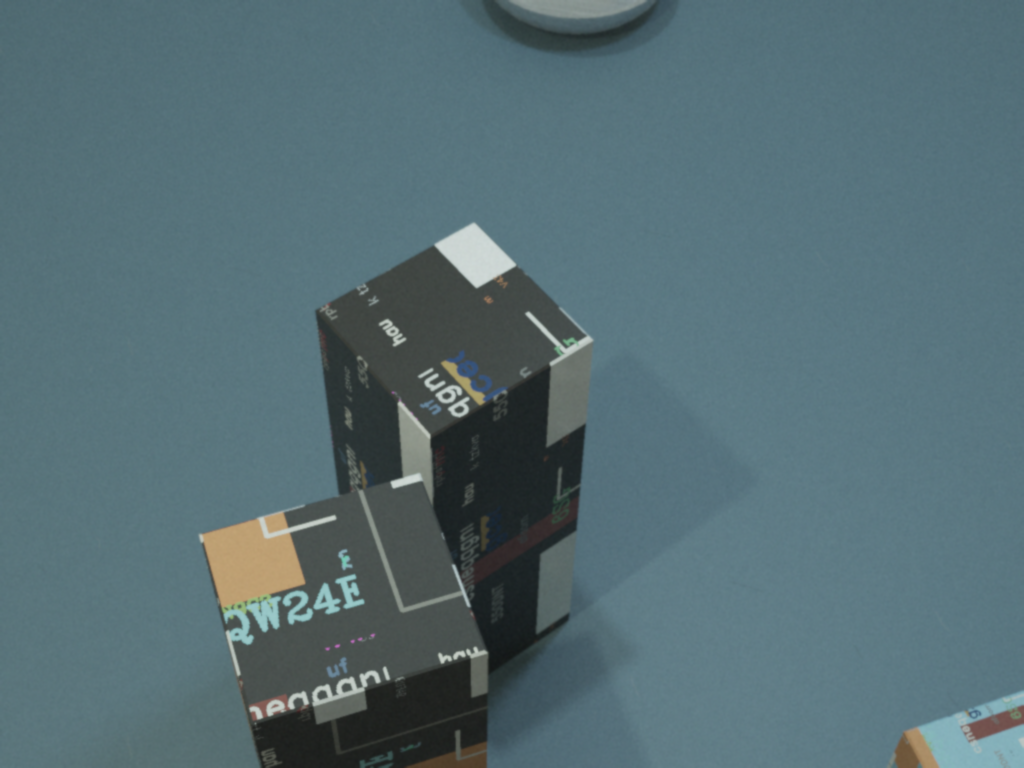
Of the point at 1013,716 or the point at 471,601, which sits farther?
the point at 471,601

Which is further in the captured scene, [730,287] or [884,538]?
[730,287]

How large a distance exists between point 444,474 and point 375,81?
1.381 feet

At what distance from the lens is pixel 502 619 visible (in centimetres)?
67.3

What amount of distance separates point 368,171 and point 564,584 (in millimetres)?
294

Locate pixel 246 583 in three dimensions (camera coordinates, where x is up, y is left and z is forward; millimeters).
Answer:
(-61, 81, 502)

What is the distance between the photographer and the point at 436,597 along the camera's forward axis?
50.0 centimetres

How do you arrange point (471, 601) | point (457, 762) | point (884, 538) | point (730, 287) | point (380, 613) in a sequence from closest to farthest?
1. point (380, 613)
2. point (457, 762)
3. point (471, 601)
4. point (884, 538)
5. point (730, 287)

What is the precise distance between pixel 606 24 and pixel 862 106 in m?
0.150

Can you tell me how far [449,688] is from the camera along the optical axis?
0.499 m

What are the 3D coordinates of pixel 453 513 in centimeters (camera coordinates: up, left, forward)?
(-4.6, 2.1, 58.3)

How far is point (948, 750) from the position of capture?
585 mm

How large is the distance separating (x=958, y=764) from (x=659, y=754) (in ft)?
0.465

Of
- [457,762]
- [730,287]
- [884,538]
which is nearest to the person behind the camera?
[457,762]

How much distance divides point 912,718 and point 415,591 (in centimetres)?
28.9

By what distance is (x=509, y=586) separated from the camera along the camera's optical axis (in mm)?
656

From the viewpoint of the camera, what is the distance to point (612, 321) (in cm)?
82.3

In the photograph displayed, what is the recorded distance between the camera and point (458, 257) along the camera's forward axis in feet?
1.914

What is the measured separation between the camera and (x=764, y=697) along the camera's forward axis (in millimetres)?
700

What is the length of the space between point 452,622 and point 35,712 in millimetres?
276

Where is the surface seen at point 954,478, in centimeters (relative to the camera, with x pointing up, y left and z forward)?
(-4.4, -20.7, 76.9)

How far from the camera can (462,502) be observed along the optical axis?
582mm
